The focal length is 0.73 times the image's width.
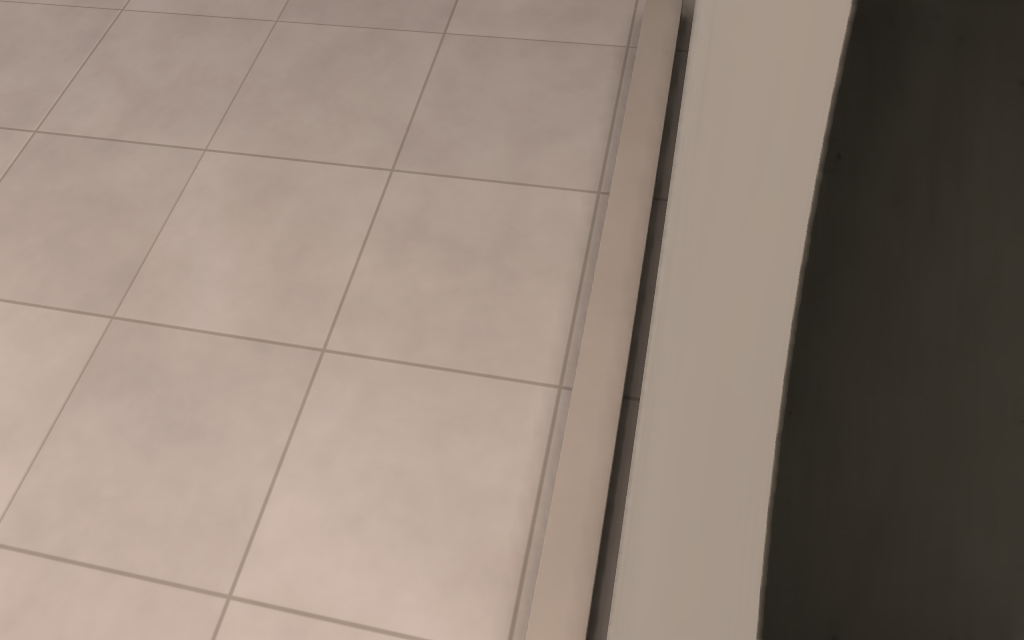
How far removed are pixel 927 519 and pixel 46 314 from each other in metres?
1.164

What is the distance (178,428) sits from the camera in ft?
3.151

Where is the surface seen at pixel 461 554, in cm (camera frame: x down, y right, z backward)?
(26.5, -5.7, -84.9)

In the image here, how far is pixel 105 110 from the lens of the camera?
1.285 m

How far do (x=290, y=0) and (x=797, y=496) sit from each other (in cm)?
135.4

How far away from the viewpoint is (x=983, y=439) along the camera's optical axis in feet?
0.599

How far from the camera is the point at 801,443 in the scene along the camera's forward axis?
14.84 inches

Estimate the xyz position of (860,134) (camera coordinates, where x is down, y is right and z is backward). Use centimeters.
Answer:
(-8.5, 16.1, -34.6)

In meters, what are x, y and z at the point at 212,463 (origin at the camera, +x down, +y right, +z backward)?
(0.178, -0.372, -0.932)

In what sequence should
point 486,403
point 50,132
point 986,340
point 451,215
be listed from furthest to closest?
point 50,132
point 451,215
point 486,403
point 986,340

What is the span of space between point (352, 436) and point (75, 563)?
34.8 cm

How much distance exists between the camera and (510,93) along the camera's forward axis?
4.016 ft

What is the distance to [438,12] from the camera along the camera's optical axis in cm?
134.6

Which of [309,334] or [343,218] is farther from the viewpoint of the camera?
[343,218]

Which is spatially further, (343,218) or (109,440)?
(343,218)

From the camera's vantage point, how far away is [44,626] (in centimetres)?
84.6

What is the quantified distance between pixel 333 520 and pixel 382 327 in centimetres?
26.3

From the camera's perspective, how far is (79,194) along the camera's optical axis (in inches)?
46.76

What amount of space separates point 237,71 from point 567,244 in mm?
692

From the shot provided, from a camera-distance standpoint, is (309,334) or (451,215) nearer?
(309,334)

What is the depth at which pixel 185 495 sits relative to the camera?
0.913 metres

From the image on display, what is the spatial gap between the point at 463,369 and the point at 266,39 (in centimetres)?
77.9

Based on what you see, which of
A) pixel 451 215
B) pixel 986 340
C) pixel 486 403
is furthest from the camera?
pixel 451 215
